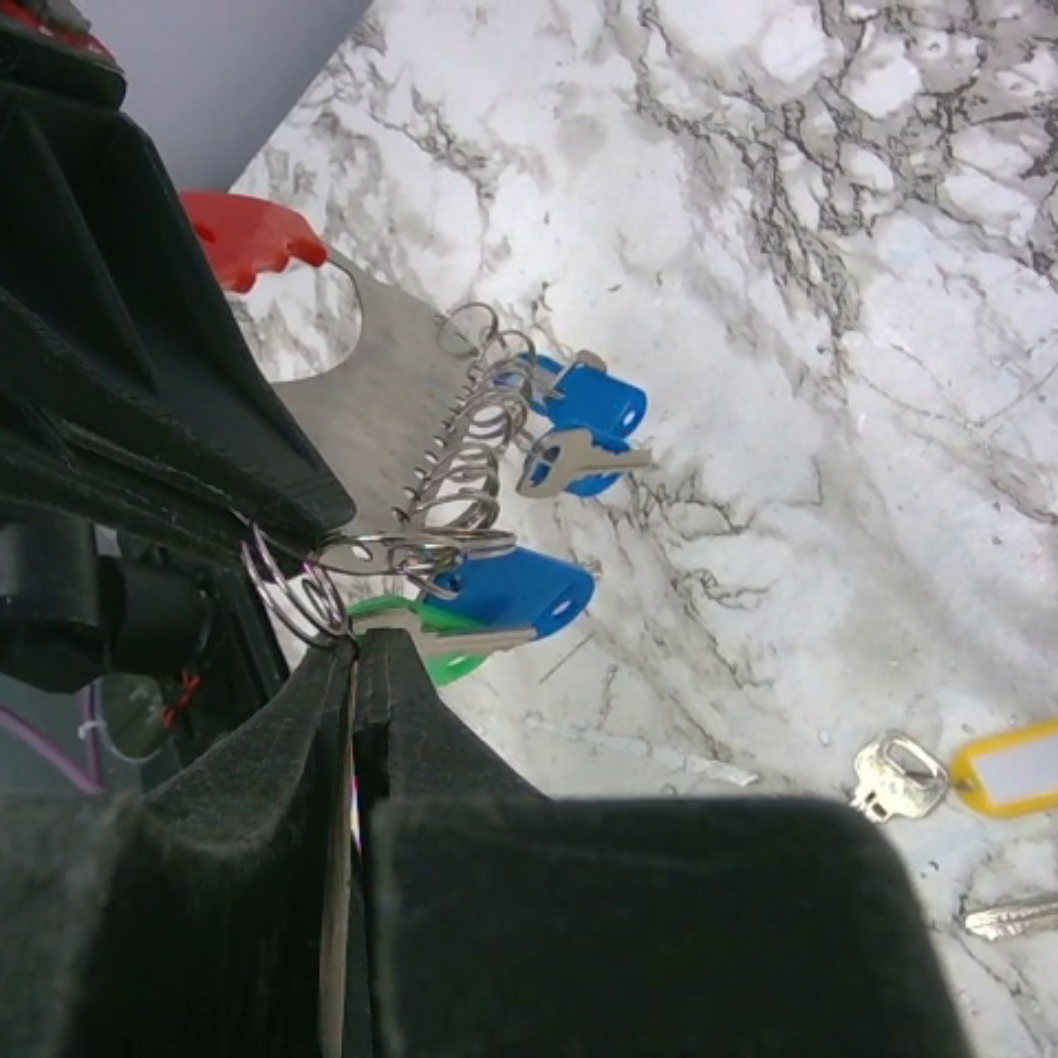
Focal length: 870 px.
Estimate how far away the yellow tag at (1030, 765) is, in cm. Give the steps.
True size ≈ 2.3 cm
Opposite edges: (1021, 729), (1042, 812)
Apparent size = √((1042 - 1021)² + (812 - 729)²) = 86 px
Depth = focal length · true size / apparent size = 870 · 2.3 / 86 = 23.3 cm
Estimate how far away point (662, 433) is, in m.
0.341
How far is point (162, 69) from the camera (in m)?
0.533
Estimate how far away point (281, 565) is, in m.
0.140
